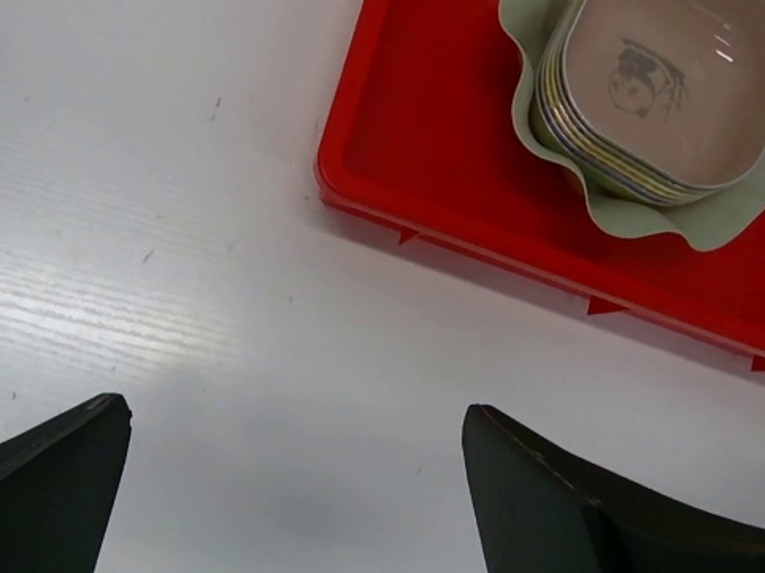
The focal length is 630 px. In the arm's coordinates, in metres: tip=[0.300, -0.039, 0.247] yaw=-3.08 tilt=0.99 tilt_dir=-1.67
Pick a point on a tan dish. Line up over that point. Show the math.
Tan dish: at (678, 54)
Spot straight below the gripper: (214, 402)
Error right in the picture ≈ 0.302 m
Error up in the picture ≈ 0.238 m
Picture right, in the arm's axes = (cos(yaw), sin(yaw)) = (cos(-3.08), sin(-3.08)) = (-0.998, -0.062)
Picture up, in the arm's axes = (-sin(yaw), cos(yaw)) = (0.062, -0.998)
Move = error right × picture right + error up × picture up = 0.302 × (-0.998, -0.062) + 0.238 × (0.062, -0.998) = (-0.287, -0.256) m
New position = tip + move = (0.300, -0.039) + (-0.287, -0.256) = (0.013, -0.295) m
Length of the move = √((-0.287)² + (-0.256)²) = 0.385 m
Lined up to begin with (within 0.02 m)? 0.385 ≥ 0.02, so no
